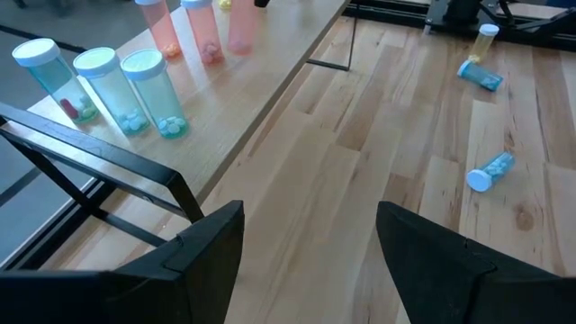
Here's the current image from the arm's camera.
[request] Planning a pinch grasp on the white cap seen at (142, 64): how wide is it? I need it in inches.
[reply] 1.0 inches
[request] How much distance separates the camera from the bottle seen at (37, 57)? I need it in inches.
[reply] 7.7 inches
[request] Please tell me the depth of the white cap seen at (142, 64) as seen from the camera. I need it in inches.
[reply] 7.6 inches
